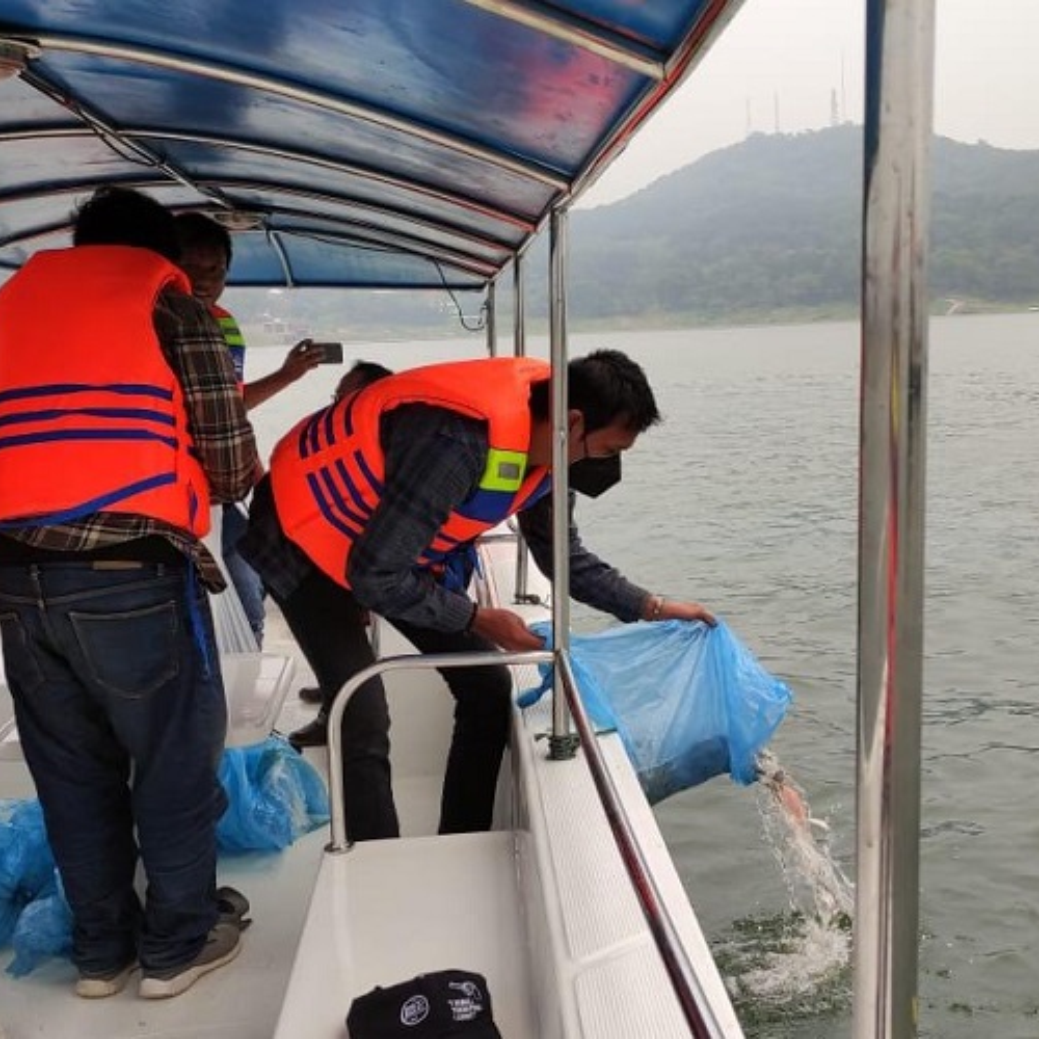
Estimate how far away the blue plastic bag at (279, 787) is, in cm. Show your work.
Opposite edges: (272, 735), (272, 854)
Physical span ≈ 30.8 cm
Span in pixels = 854 − 735 = 119 px
Focal length ≈ 1250 px
Depth = focal length × physical span / span in pixels = 1250 × 30.8 / 119 = 323.5 cm
